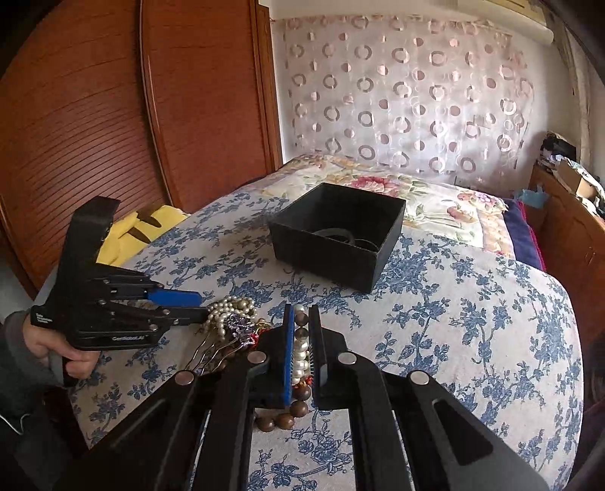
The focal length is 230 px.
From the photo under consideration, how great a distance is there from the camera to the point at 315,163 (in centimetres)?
133.8

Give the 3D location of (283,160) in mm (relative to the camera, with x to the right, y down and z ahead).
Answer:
(-189, -1015, 2358)

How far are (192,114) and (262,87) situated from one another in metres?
0.51

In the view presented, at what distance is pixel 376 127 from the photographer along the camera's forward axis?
5.696ft

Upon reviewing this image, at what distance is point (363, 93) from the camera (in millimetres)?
1595

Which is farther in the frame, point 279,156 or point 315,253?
point 279,156

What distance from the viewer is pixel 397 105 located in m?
1.53

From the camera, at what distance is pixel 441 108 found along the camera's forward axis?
1346mm

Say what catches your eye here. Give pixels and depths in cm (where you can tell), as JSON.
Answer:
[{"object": "yellow plush toy", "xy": [140, 230], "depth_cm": 56.5}, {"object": "flowered pillow", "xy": [435, 204], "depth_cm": 96.0}, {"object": "box", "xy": [337, 236]}, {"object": "wooden wardrobe", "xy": [114, 113]}]

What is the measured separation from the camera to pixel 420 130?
156.0 centimetres

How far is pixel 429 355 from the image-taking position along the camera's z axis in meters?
0.17

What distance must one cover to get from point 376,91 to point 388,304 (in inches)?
79.16

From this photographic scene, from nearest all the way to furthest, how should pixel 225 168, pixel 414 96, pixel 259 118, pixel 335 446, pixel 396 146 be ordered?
pixel 335 446
pixel 225 168
pixel 259 118
pixel 414 96
pixel 396 146

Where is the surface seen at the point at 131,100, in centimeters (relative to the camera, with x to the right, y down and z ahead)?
(-63.8, -58.0, 54.7)

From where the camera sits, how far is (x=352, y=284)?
236 millimetres

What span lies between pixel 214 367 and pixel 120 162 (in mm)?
865

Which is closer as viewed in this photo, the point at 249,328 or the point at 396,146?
the point at 249,328

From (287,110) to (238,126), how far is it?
1.22 m
